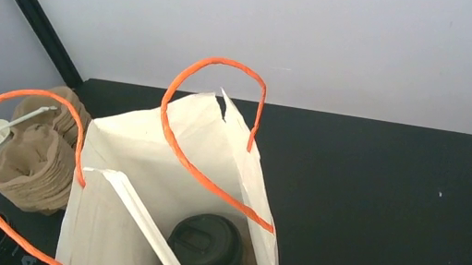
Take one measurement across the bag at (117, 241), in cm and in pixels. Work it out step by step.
Real size ≈ 14.3 cm
Edge pixels: (30, 251), (272, 226)
Size in the image = √((272 - 30)² + (251 - 226)²) = 243 px
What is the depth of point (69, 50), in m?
0.836
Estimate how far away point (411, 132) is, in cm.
61.7
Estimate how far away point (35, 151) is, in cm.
57.3
